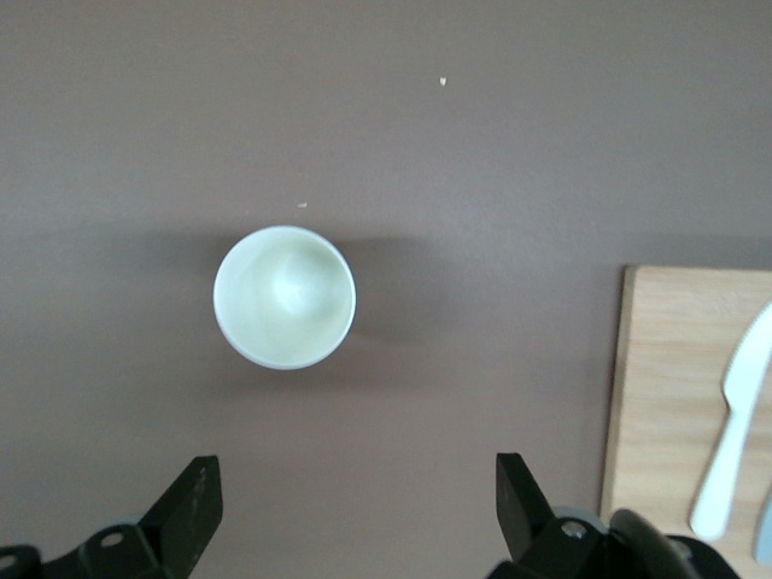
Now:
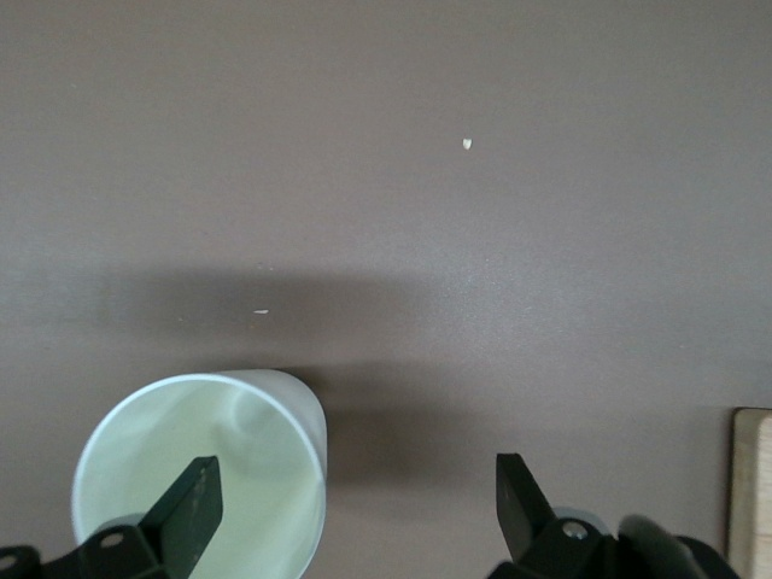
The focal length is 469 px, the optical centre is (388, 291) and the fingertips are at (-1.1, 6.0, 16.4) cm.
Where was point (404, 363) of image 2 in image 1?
[401, 237]
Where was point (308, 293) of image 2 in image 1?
[333, 191]
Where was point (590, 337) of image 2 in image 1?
[528, 217]
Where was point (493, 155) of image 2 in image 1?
[462, 88]
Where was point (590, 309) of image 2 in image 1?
[528, 197]
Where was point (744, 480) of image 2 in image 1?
[627, 311]
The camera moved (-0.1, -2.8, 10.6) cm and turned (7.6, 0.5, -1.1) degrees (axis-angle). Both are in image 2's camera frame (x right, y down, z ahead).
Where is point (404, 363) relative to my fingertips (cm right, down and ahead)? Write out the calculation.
Same point in image 1: (401, 237)
Lens distortion: small
Without the rotation = (401, 237) rotated by (-7.6, -0.5, 1.1) degrees = (397, 300)
Shift in y = 300 − 363 = -63 px
Pixels from centre = 300 − 291 = 9 px
Depth = (focal length × move down − pixels from centre × move ahead) / shift = (469 × (-2.8) − 9 × 10.6) / (-63) = (-1313.2 − 95.4) / (-63) = -1408.6 / (-63) = 22.4 cm
Right of the camera = (x − centre x) × depth / focal length = (404 − 388) × 22.4 / 469 = 0.8 cm
Down from the camera = (y − centre y) × depth / focal length = (363 − 291) × 22.4 / 469 = 3.4 cm
Offset = (right, down, depth) − fingertips = (0.8, 3.4, 22.4) − (-1.1, 6.0, 16.4) = (1.9, -2.6, 6.0) cm
If I closed now, would that point be between the fingertips? no
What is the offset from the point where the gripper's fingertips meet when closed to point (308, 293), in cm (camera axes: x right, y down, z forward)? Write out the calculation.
Same point in image 1: (333, 191)
Lens distortion: small
Without the rotation = (333, 191) rotated by (-7.6, -0.5, 1.1) degrees = (331, 253)
Shift in y = 253 − 293 = -40 px
Pixels from centre = 253 − 291 = -38 px
Depth = (focal length × move down − pixels from centre × move ahead) / shift = (469 × (-2.8) − (-38) × 10.6) / (-40) = (-1313.2 − (-402.8)) / (-40) = -910.4 / (-40) = 22.8 cm
Right of the camera = (x − centre x) × depth / focal length = (308 − 388) × 22.8 / 469 = -3.9 cm
Down from the camera = (y − centre y) × depth / focal length = (293 − 291) × 22.8 / 469 = 0.1 cm
Offset = (right, down, depth) − fingertips = (-3.9, 0.1, 22.8) − (-1.1, 6.0, 16.4) = (-2.8, -5.9, 6.4) cm
If I closed now, would that point be between the fingertips? no
